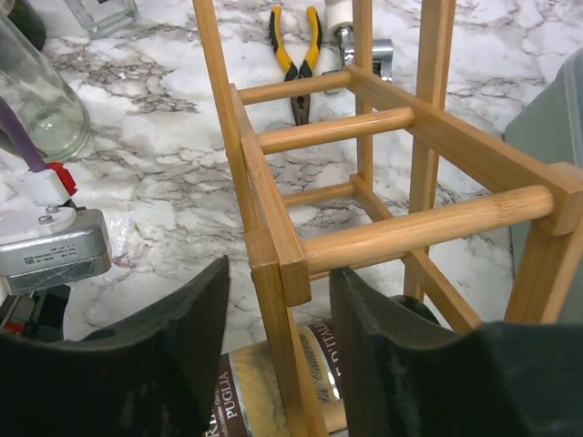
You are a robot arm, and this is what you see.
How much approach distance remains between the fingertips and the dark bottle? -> 29.0 centimeters.
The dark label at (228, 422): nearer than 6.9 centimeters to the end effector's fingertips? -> No.
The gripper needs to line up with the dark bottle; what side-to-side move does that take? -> 25.8 centimeters left.
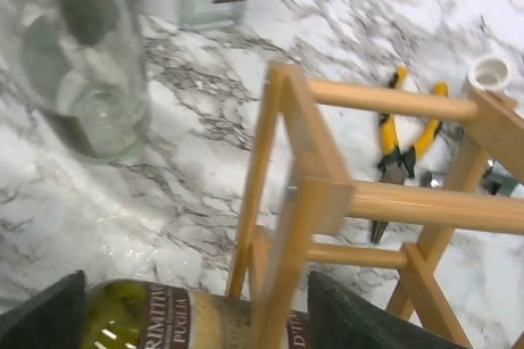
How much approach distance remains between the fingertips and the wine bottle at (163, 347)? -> 2.1 centimeters.
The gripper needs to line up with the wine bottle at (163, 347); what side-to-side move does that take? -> 2.1 centimeters left.
